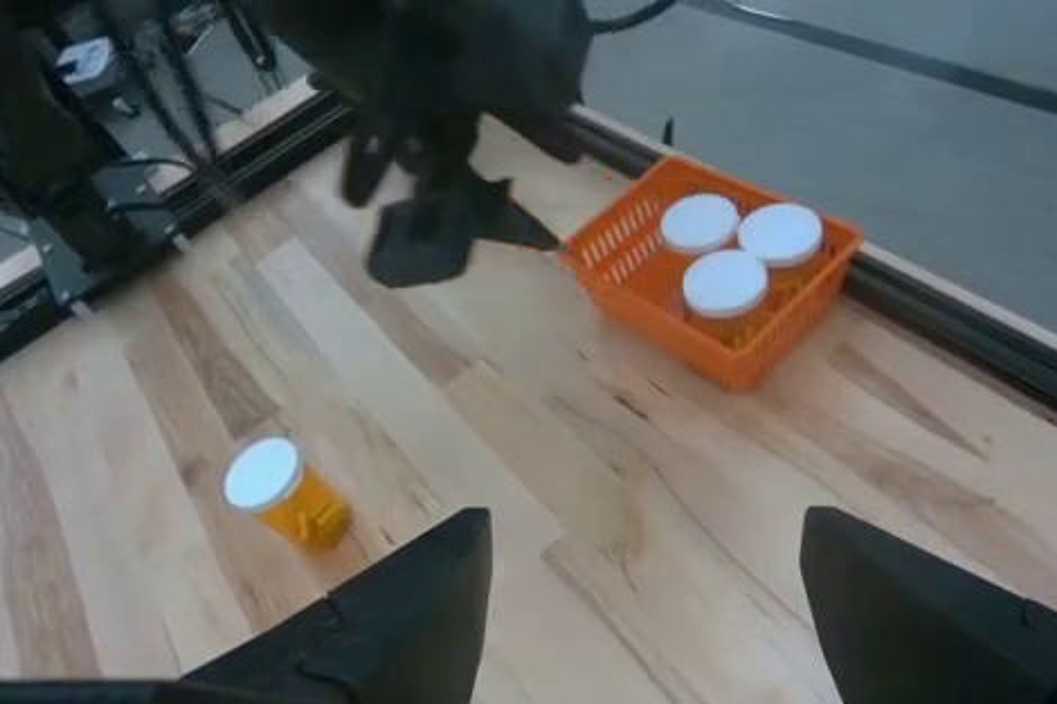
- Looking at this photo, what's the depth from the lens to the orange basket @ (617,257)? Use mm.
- 489 millimeters.
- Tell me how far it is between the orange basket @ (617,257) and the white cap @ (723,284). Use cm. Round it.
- 11 centimeters.
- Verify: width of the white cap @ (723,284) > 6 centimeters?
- Nope.
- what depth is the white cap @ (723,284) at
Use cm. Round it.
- 39 centimeters.
